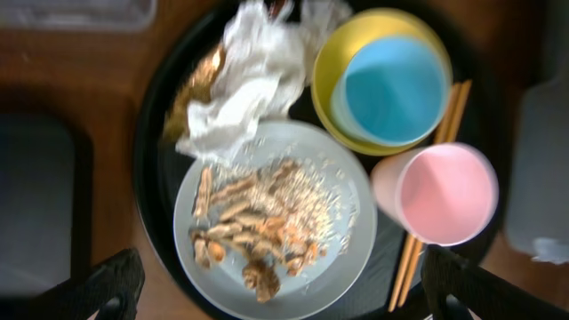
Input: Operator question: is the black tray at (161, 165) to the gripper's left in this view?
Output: yes
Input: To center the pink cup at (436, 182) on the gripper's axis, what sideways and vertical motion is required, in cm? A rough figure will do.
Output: right 12 cm, down 5 cm
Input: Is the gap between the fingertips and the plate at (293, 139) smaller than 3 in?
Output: no
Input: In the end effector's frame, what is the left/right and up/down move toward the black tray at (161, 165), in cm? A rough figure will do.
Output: left 12 cm, down 5 cm
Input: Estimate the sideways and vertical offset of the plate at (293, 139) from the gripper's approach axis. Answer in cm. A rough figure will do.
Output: right 1 cm, down 3 cm
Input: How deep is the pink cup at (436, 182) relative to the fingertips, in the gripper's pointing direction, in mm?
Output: approx. 133 mm
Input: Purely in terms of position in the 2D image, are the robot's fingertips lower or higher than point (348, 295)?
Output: higher
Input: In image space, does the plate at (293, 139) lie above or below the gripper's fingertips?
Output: above
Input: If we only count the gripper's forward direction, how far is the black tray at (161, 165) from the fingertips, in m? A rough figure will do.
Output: approx. 0.17 m
